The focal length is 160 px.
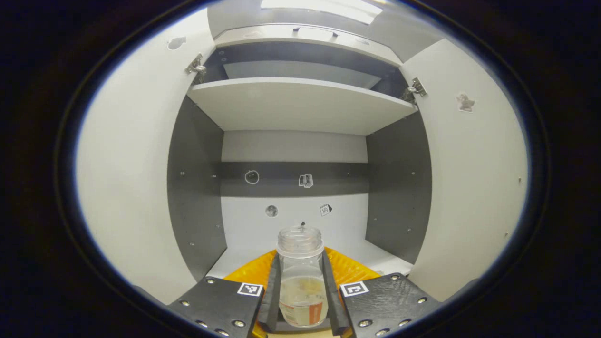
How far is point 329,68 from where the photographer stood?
1.146 feet

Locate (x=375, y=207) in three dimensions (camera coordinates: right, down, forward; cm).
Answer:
(25.7, 15.1, 46.1)

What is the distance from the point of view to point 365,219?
0.50 metres

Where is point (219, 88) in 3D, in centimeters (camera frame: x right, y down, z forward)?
(-15.1, -17.2, 21.7)

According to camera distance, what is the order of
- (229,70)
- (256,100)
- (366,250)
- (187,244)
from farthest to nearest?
(366,250) > (229,70) > (256,100) > (187,244)

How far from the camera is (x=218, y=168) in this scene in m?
0.41

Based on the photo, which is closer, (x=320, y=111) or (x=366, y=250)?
(x=320, y=111)

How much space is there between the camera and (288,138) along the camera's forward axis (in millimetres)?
477

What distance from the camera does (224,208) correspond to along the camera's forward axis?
1.393ft

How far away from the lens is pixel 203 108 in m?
0.28

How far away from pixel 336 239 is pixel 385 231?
0.584 ft

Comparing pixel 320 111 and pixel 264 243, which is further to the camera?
pixel 264 243

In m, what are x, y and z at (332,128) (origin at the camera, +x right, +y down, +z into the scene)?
(0.102, -0.146, 0.461)

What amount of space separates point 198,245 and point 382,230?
0.52 m

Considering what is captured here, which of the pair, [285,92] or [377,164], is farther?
[377,164]

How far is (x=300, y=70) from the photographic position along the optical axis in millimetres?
363

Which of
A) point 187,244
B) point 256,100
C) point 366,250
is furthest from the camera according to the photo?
point 366,250

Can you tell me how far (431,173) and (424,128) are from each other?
0.12m

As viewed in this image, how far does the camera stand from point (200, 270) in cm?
20.3

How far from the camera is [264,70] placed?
1.161 feet

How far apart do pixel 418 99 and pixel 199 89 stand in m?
0.48

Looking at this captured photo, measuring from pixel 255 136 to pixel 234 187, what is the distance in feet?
0.63

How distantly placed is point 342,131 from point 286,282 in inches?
19.36
